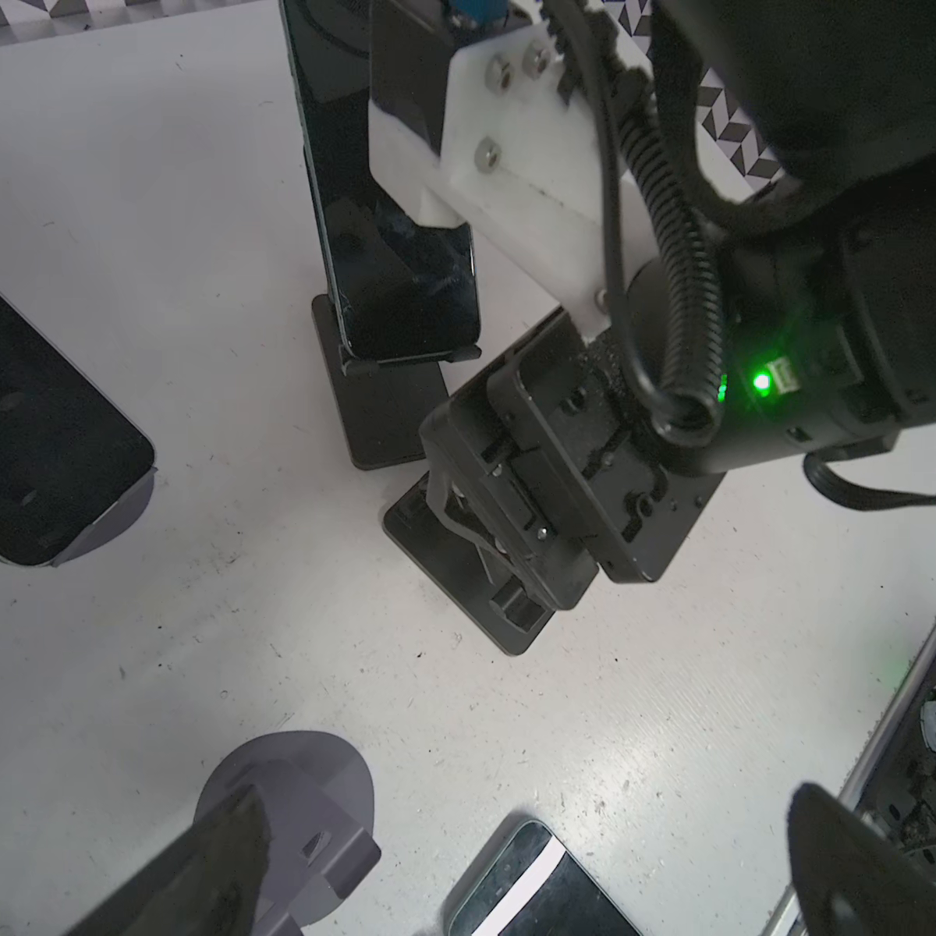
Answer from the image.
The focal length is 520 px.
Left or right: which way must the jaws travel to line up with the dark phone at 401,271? left
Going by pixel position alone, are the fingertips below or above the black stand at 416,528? below
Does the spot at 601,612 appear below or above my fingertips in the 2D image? above
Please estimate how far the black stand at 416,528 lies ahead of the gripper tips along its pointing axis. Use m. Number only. 0.216
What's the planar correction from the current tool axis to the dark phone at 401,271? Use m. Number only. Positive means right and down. (-0.053, -0.066)
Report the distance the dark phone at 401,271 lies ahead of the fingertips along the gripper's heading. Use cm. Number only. 22.4
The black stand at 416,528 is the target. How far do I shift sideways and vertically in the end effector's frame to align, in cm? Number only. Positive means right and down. (-5.4, 7.0)
